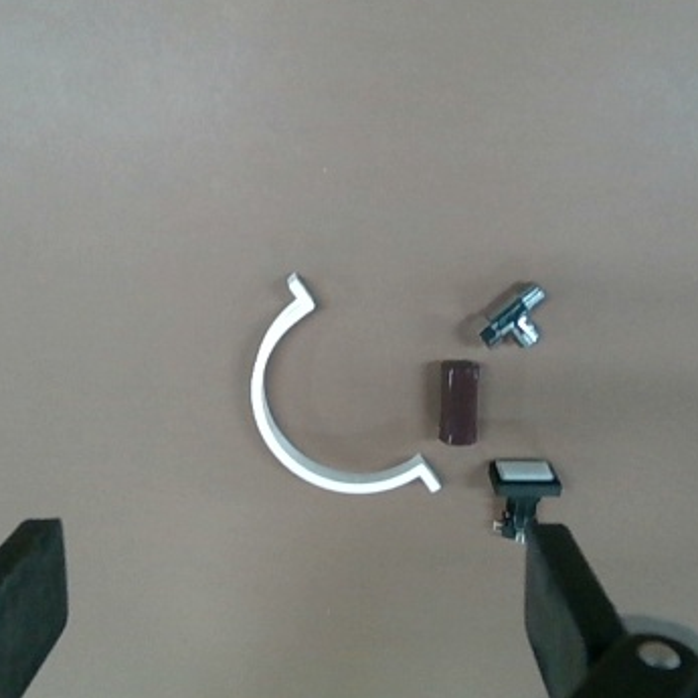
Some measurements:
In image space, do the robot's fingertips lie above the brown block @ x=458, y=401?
no
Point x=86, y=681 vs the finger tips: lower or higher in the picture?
lower
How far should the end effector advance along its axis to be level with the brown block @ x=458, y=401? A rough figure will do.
~43 cm
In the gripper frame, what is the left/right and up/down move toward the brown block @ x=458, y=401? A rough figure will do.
10 cm to the right / 7 cm down
